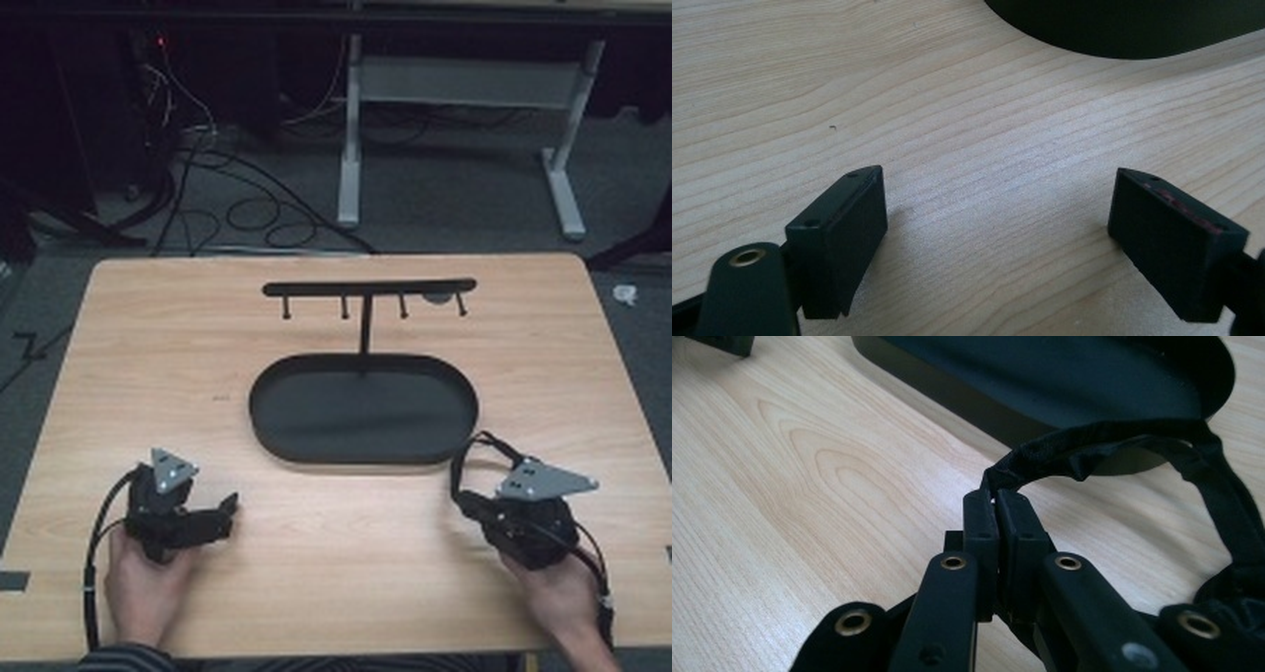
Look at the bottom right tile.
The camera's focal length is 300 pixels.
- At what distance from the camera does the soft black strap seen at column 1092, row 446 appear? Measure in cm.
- approx. 13.1 centimetres
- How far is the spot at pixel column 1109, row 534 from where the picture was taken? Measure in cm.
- approx. 15.1 centimetres
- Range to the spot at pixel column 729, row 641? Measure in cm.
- approx. 12.8 centimetres
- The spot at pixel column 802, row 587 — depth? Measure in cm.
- approx. 14.1 centimetres
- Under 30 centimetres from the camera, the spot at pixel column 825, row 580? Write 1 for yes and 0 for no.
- 1
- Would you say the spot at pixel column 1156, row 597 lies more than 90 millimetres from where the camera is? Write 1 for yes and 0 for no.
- 1
